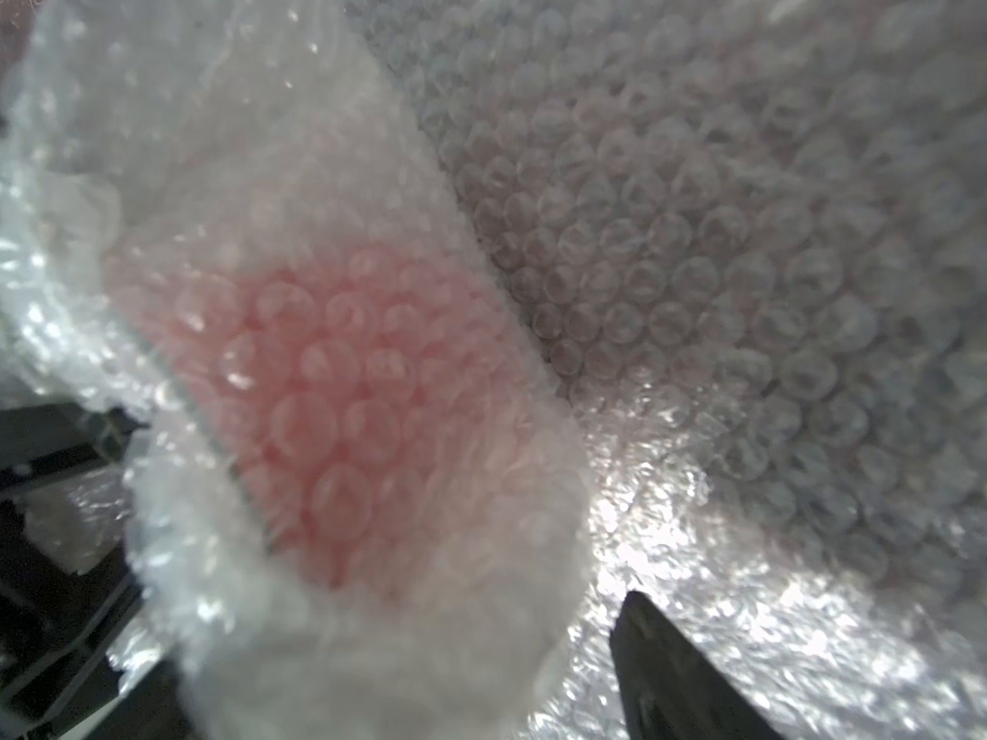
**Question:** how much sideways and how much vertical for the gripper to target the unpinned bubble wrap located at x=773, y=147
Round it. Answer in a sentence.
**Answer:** Correction is 7 centimeters to the right and 8 centimeters up.

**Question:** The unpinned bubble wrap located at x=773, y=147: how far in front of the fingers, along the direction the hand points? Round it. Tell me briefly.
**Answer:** 4 centimeters more.

